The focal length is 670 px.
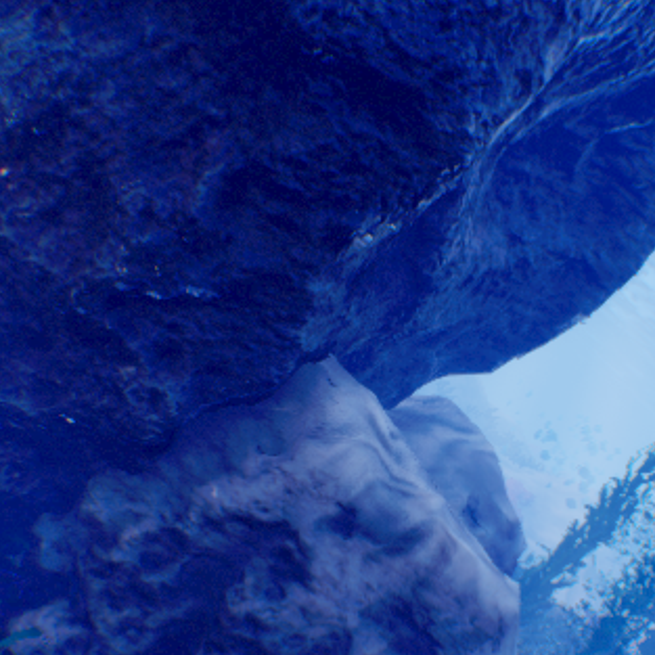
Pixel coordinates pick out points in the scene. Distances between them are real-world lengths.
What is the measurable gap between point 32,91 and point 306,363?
2526 mm

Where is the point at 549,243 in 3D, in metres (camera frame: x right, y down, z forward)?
(2.39, -0.86, 7.08)

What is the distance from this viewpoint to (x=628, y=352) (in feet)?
185

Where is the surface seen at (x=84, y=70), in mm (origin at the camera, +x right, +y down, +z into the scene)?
(-1278, -1357, 4169)

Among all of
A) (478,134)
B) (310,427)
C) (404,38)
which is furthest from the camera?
(310,427)

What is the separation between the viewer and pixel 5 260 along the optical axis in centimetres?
469

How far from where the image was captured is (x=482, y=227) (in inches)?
258

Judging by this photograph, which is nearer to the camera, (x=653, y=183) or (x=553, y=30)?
(x=553, y=30)

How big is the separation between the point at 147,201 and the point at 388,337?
3228 mm

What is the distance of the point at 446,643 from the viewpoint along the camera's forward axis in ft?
16.3

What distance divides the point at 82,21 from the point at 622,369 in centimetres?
7187

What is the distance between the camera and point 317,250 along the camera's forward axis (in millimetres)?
4526

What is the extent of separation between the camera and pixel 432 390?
30370mm

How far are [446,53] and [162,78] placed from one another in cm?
162

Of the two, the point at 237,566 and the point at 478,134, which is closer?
the point at 478,134

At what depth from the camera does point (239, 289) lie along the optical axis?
4.70 m

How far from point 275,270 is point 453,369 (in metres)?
4.76

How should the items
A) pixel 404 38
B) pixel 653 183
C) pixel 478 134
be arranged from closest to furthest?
pixel 404 38 < pixel 478 134 < pixel 653 183

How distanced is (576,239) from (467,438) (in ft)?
9.51

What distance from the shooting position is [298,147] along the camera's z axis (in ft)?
14.0

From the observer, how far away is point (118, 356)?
4.96 meters

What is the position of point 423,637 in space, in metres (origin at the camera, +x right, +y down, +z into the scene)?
(0.77, 2.48, 4.99)

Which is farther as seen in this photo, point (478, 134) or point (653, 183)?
point (653, 183)
